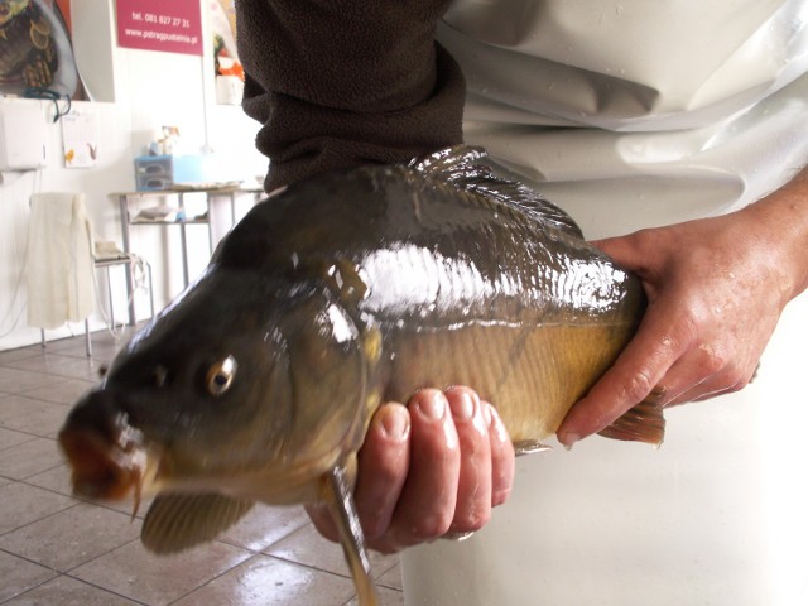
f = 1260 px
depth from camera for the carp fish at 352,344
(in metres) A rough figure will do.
0.71 metres
